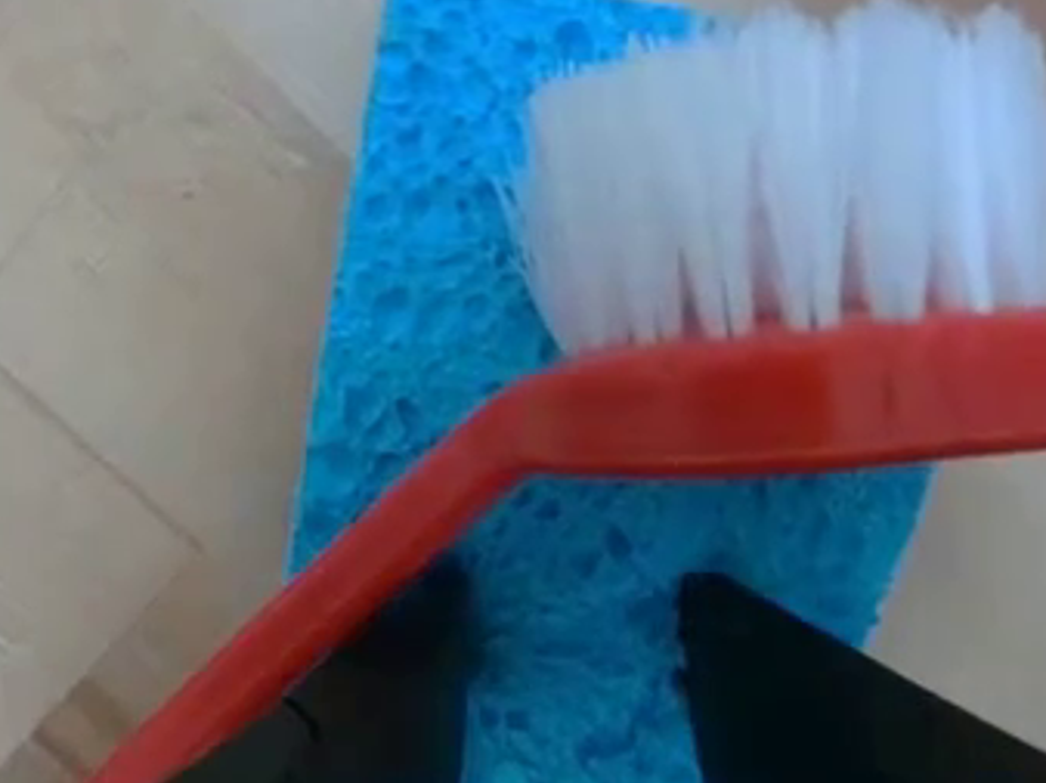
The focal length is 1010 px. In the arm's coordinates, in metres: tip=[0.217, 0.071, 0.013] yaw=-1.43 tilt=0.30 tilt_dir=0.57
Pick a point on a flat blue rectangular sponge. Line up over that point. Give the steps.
Flat blue rectangular sponge: at (570, 623)
Spot straight below the gripper: (583, 610)
Gap right in the image ≈ -0.001 m
Gap up in the image ≈ -0.002 m
Image right, in the arm's axes = (cos(yaw), sin(yaw)) = (cos(-1.43), sin(-1.43)) = (0.140, -0.990)
Image up, in the arm's axes = (-sin(yaw), cos(yaw)) = (0.990, 0.140)
Move = gap right × image right + gap up × image up = -0.001 × (0.140, -0.990) + (-0.002) × (0.990, 0.140) = (-0.002, 0.001) m
Target = tip + move = (0.217, 0.071) + (-0.002, 0.001) = (0.215, 0.072) m
Length of the move = √((-0.002)² + 0.001²) = 0.002 m
Lined up before moving (within 0.02 m)? 0.002 < 0.02, so yes
